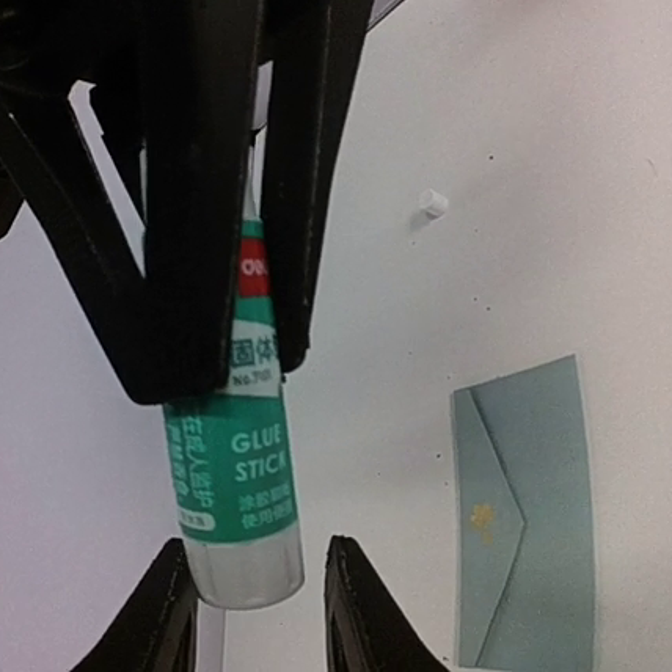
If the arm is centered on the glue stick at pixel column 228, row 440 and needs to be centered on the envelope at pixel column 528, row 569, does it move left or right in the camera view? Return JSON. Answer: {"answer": "right"}
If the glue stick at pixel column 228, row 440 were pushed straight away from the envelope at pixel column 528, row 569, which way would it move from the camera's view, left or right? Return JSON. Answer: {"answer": "left"}
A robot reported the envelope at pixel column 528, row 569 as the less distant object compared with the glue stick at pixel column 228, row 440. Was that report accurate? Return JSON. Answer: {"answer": "no"}
